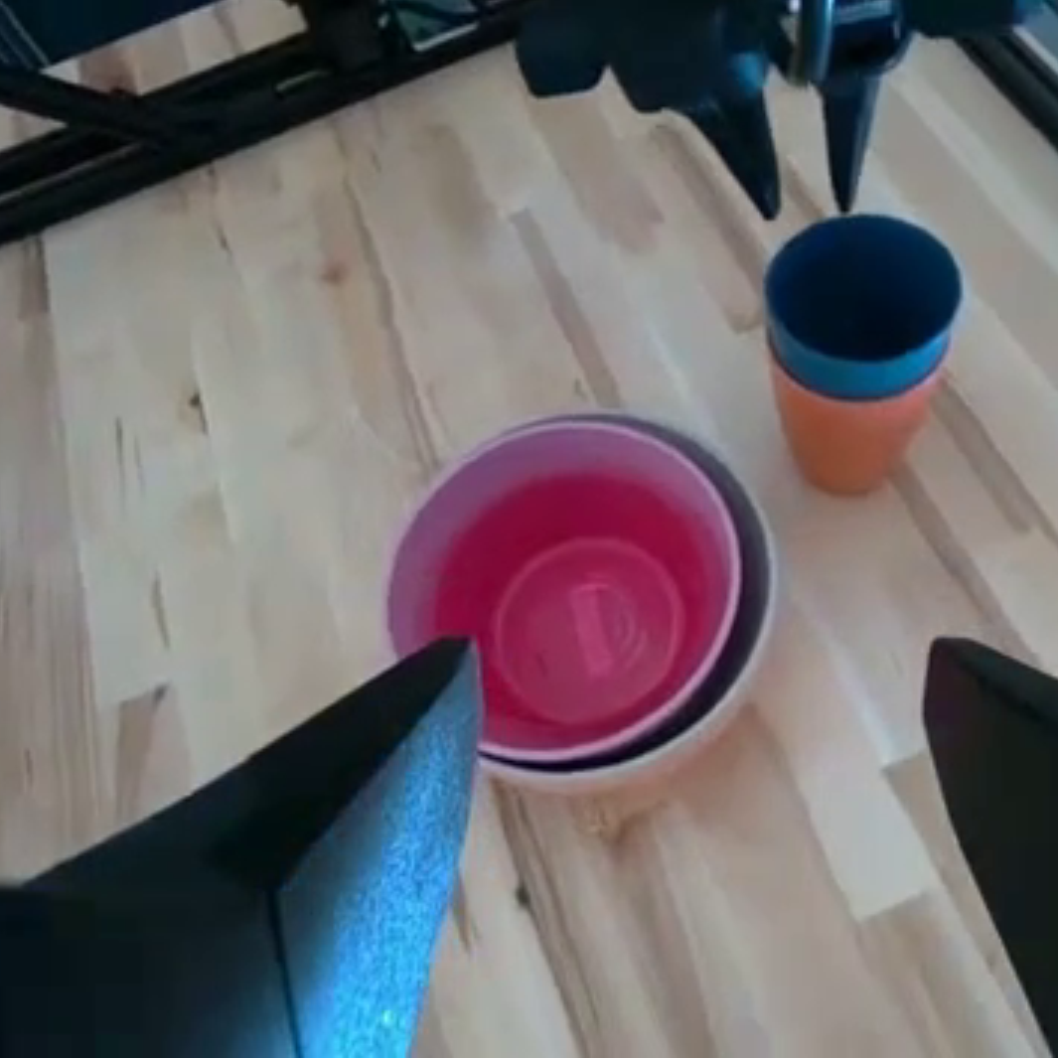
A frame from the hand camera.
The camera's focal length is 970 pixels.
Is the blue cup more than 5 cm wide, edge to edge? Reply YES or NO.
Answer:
YES
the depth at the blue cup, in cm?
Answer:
43.1 cm
